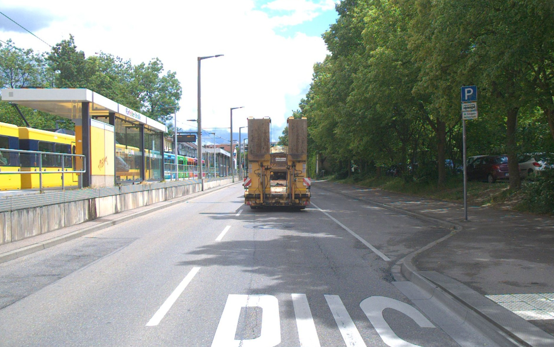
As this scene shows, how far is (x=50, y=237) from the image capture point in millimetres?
10412

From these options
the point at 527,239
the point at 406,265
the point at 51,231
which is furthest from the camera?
the point at 51,231

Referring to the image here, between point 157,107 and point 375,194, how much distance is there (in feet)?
150

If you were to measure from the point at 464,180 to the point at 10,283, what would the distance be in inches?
1009

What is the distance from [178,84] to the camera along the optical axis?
6919cm

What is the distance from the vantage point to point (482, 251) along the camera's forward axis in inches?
333

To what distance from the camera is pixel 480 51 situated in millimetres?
12803

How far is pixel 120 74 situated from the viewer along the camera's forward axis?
205ft

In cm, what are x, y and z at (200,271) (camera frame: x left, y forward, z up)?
(122, 765, -149)

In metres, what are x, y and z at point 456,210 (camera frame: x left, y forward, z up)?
(-6.49, 17.16, -1.27)

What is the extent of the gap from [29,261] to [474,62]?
11.3m

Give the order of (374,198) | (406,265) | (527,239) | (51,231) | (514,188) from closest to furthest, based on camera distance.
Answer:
(406,265), (527,239), (51,231), (514,188), (374,198)

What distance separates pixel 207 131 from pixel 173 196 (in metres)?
39.8

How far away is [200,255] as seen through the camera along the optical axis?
897 centimetres

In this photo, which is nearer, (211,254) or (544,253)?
(544,253)

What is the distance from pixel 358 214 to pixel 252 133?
16.0 feet

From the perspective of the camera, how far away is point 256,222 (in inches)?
589

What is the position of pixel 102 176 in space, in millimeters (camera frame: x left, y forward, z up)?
(5305, 14529, -94)

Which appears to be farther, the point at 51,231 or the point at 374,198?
the point at 374,198

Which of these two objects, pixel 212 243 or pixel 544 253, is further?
pixel 212 243

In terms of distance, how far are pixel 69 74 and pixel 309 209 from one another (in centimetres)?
3294

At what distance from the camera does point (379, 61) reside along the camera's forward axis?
1721cm

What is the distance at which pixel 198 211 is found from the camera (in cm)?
1870
